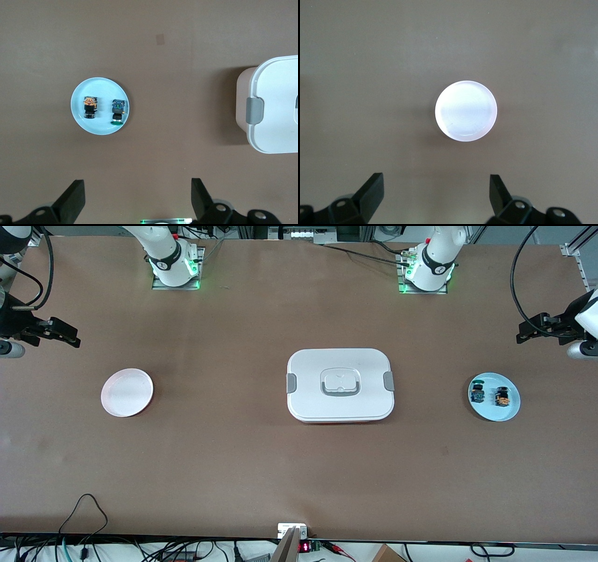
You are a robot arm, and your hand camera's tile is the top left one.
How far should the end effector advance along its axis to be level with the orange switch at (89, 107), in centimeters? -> 39.4 cm
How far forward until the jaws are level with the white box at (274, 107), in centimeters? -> 25.0 cm
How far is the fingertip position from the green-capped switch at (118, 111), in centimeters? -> 40.7 cm
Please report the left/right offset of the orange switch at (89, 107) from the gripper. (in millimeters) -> left 177 mm
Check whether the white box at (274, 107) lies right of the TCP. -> yes
